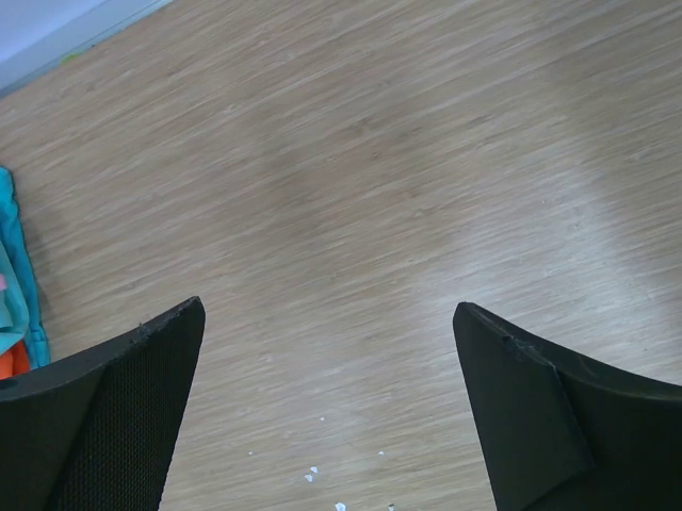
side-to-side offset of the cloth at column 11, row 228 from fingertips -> Left 31.2 centimeters
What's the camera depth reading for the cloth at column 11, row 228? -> About 39.6 centimeters
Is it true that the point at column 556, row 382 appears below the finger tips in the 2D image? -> Yes
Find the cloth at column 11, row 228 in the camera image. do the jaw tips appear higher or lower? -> Lower
